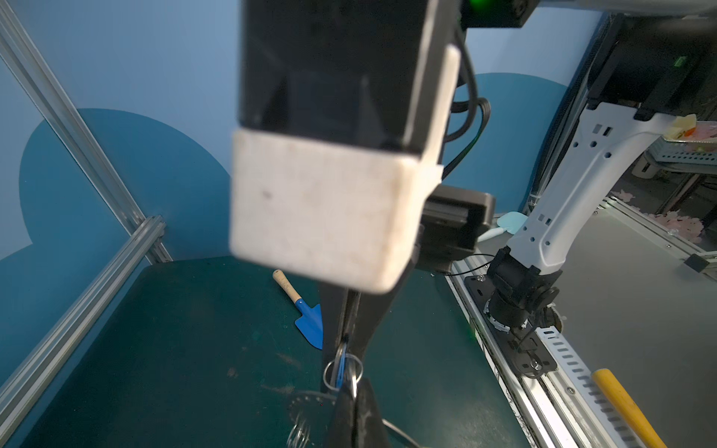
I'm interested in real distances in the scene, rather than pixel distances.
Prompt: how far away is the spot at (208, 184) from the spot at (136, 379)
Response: approx. 35.9 cm

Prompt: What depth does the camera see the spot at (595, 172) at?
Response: approx. 28.6 cm

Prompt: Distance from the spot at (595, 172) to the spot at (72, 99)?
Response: approx. 78.7 cm

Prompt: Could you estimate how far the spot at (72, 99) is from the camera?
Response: approx. 43.4 cm

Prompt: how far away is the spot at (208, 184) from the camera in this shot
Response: approx. 54.9 cm

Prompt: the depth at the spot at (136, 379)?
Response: approx. 41.8 cm

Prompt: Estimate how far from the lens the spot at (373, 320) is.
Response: approx. 11.9 cm

